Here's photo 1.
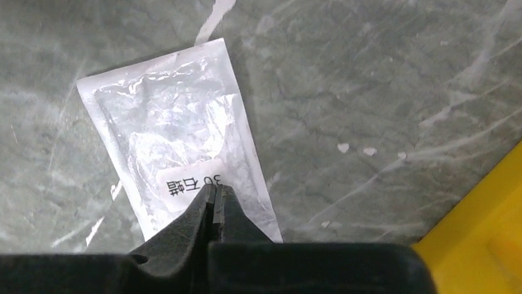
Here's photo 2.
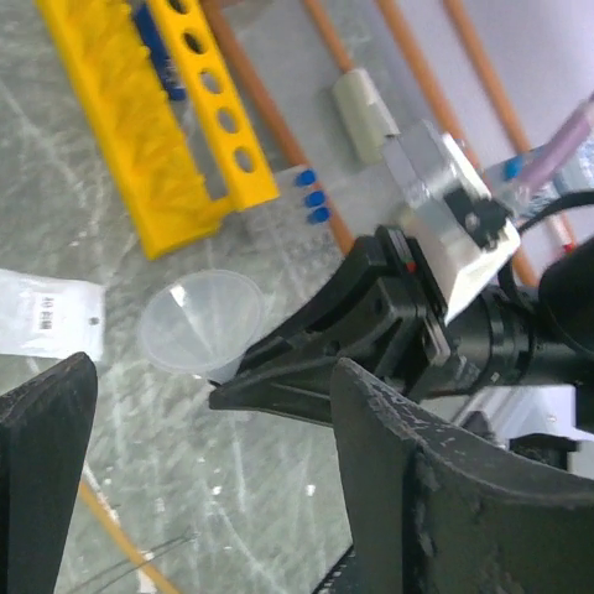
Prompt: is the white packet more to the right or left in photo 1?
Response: left

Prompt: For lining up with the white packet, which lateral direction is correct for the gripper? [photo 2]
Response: left

